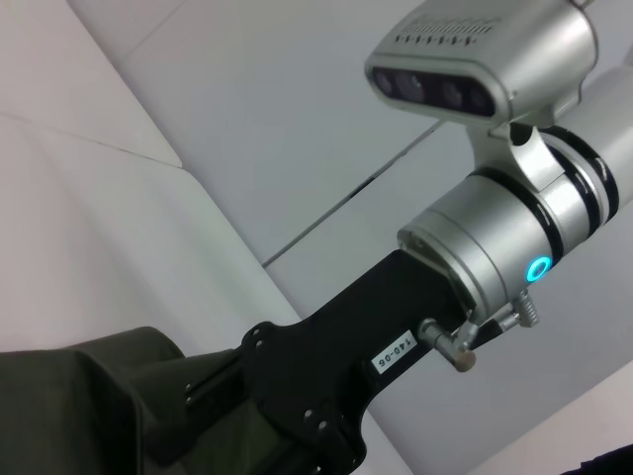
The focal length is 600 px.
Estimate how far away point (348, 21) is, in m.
0.806
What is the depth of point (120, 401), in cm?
31.8
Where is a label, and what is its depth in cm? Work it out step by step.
Position in the image: (401, 346)
Edges: (375, 367), (412, 337)
Apparent span = sqrt((412 - 375)^2 + (367 - 337)^2) = 48 px
Physical span ≈ 2.2 cm
Depth = focal length * physical span / apparent span = 600 * 2.2 / 48 = 27.5 cm
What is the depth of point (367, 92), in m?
0.802
